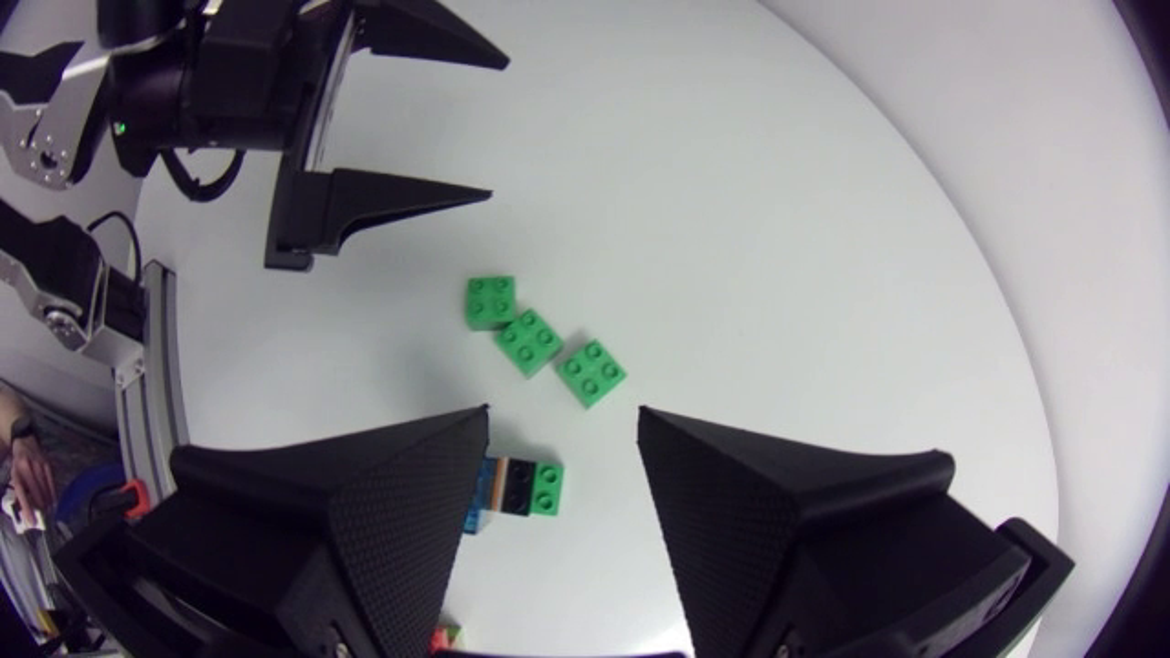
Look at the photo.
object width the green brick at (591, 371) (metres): 0.03
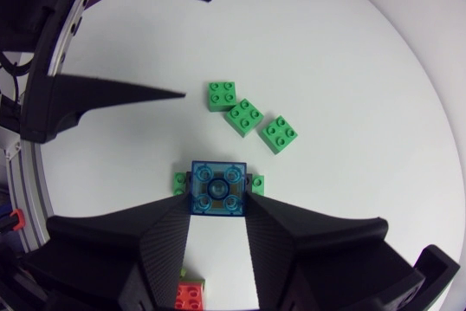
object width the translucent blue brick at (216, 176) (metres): 0.03
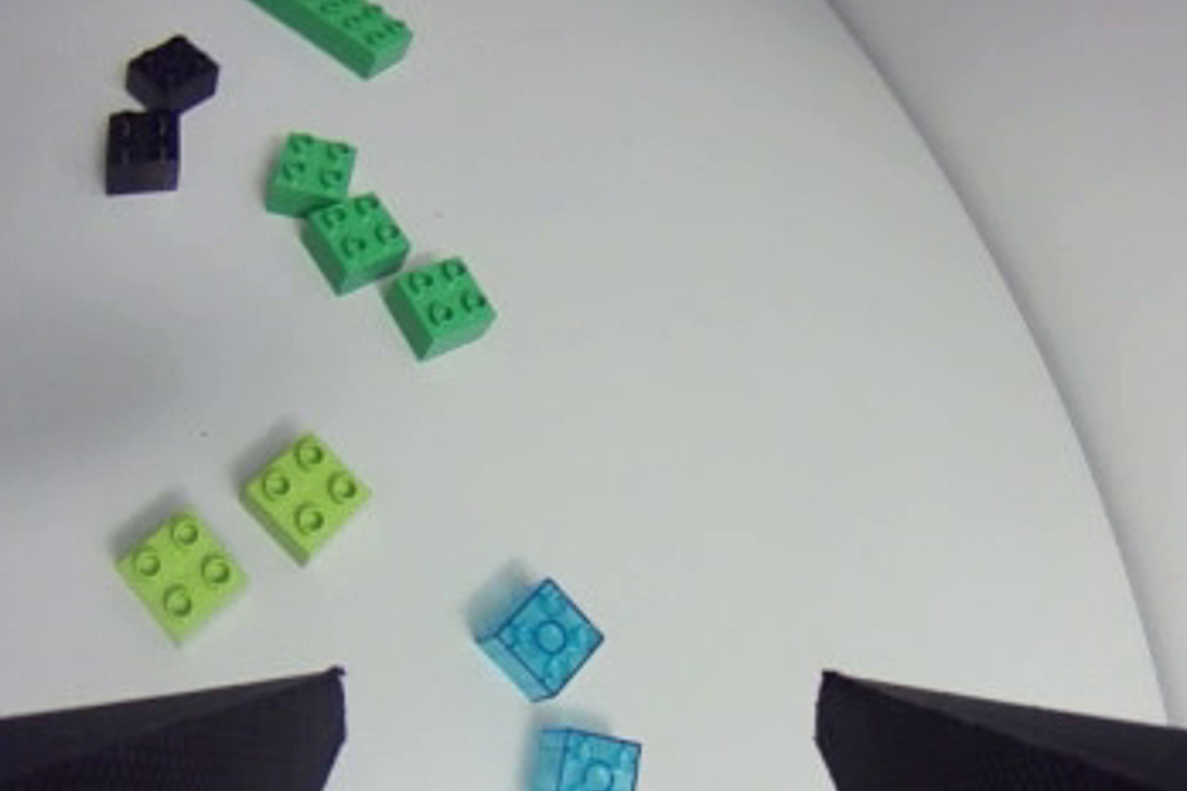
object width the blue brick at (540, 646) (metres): 0.03
